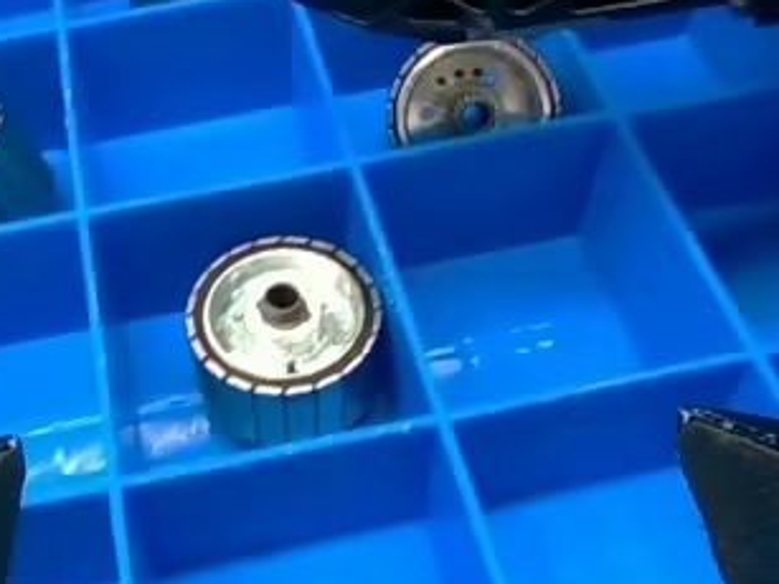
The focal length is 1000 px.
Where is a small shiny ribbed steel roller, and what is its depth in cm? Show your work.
Position in the image: (282, 313)
Edge pixels: (197, 357), (381, 317)
Size in the image = √((381 - 197)² + (357 - 317)²) = 188 px
Physical size ≈ 3.3 cm
Depth = focal length × physical size / size in the image = 1000 × 3.3 / 188 = 17.6 cm
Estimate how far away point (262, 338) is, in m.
0.175
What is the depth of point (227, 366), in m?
0.172
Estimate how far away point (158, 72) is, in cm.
22.9
